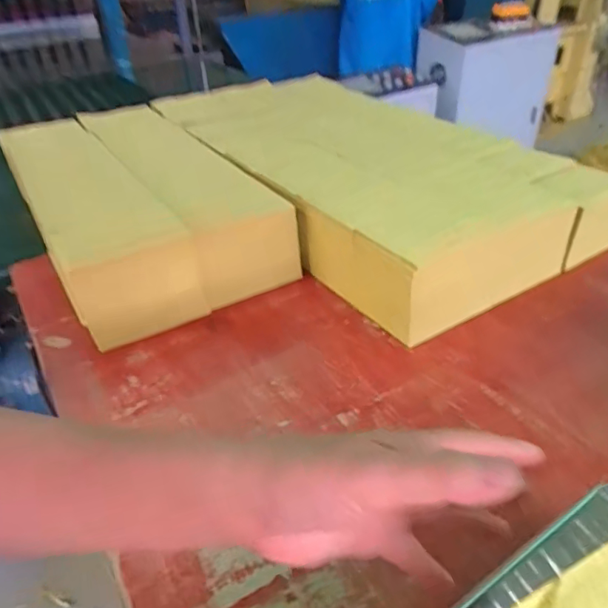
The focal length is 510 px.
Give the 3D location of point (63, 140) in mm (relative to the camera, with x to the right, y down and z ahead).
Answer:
(-493, -335, 1046)

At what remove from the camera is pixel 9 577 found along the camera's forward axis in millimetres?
1241

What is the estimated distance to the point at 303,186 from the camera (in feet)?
3.088

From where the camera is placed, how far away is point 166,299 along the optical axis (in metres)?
0.733

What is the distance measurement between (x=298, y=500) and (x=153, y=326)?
570 millimetres

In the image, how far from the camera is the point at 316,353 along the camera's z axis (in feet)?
2.135

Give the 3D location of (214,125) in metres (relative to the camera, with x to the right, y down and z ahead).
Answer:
(-0.191, -0.382, 1.091)

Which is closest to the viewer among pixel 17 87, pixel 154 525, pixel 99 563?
pixel 154 525

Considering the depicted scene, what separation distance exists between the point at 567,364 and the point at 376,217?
1.001ft

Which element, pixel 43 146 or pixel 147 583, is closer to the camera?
pixel 147 583

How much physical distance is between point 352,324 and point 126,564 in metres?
0.397

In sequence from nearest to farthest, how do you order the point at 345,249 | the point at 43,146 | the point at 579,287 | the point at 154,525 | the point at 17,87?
the point at 154,525 → the point at 345,249 → the point at 579,287 → the point at 43,146 → the point at 17,87

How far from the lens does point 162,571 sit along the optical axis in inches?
17.24

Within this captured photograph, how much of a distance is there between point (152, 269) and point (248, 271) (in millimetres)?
143

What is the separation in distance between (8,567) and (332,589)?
120.6 cm

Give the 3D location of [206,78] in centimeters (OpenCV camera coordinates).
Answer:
(-44.1, -102.1, 231.0)

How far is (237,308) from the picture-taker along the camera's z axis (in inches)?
29.63

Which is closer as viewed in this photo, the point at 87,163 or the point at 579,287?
the point at 579,287

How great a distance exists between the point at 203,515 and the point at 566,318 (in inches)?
25.29

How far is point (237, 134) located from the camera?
103.9 centimetres

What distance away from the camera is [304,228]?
2.530 feet

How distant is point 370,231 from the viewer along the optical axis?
2.323 feet
